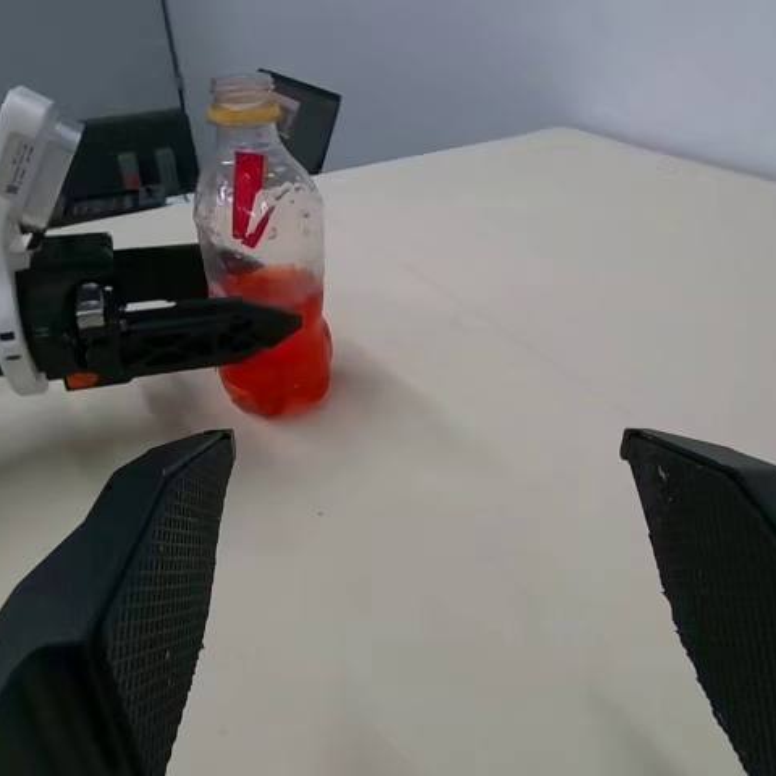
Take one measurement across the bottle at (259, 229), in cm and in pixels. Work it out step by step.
Physical span ≈ 15.3 cm
Edge pixels: (243, 76), (280, 414)
Span in the image = √((280 − 243)² + (414 − 76)²) = 340 px
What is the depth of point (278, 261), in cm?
27.3
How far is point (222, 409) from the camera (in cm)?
33.2
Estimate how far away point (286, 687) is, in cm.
20.3
